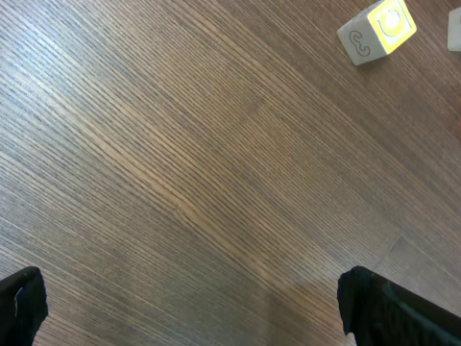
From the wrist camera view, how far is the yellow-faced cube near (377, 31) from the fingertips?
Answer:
20.1 cm.
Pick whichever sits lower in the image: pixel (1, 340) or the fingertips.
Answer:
Pixel (1, 340).
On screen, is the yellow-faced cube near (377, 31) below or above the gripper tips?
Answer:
Above.
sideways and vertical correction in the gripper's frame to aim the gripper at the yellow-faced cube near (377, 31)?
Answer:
Right: 11.6 cm, up: 6.7 cm.
